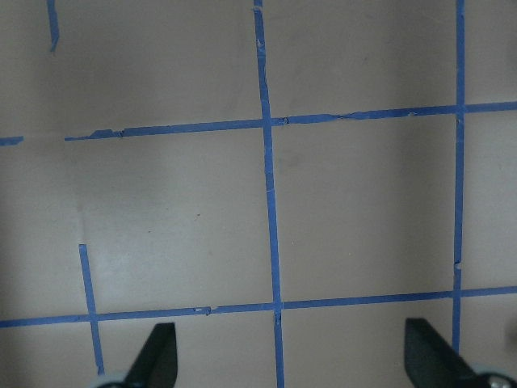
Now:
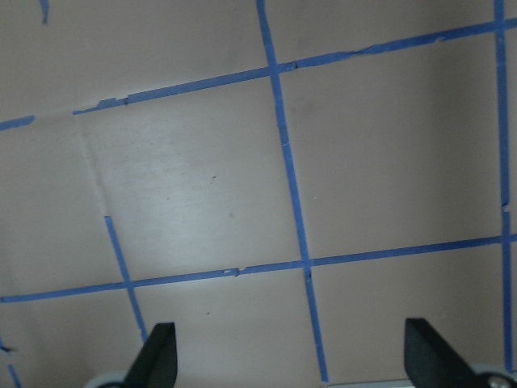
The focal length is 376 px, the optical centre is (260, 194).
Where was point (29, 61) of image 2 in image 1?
[28, 84]
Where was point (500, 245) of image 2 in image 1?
[452, 299]
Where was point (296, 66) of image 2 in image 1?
[287, 122]
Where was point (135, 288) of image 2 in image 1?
[99, 322]
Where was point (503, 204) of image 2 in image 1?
[456, 262]
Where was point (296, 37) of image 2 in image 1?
[290, 97]
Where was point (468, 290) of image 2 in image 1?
hidden
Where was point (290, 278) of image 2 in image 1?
[260, 320]
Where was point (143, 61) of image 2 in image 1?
[144, 99]
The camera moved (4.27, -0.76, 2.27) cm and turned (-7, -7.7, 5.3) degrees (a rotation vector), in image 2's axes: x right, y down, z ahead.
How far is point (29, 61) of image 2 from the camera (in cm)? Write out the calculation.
Same point in image 1: (28, 84)
Lens distortion: small
Corrected for the turn = (28, 84) rotated by (7, 7.7, -5.3) degrees = (75, 61)
Disparity in x = 75 - 29 = 46 px
Pixels from centre = 75 - 260 = -185 px
Depth = (focal length * move right - pixels from centre * move ahead) / disparity = (376 * 4.27 - (-185) * 2.27) / 46 = (1605.52 - (-419.95)) / 46 = 2025.47 / 46 = 44.0 cm
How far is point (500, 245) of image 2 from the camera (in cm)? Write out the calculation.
Same point in image 1: (452, 299)
Lens distortion: small
Corrected for the turn = (452, 299) rotated by (7, 7.7, -5.3) degrees = (523, 236)
Disparity in x = 523 - 500 = 23 px
Pixels from centre = 523 - 260 = 263 px
Depth = (focal length * move right - pixels from centre * move ahead) / disparity = (376 * 4.27 - 263 * 2.27) / 23 = (1605.52 - 597.01) / 23 = 1008.51 / 23 = 43.8 cm
